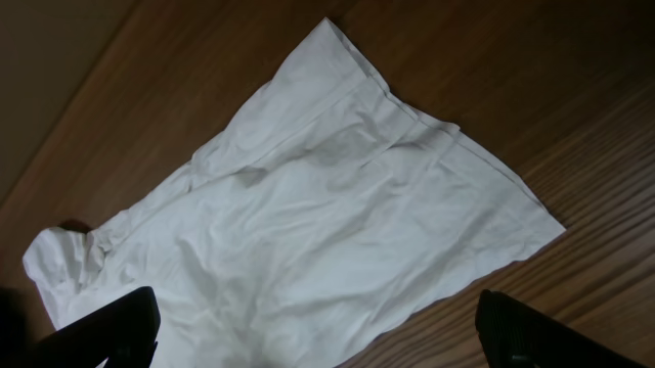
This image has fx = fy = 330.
Relative to the gripper, is the white fabric @ (340,211) on the left? Answer yes or no.
no
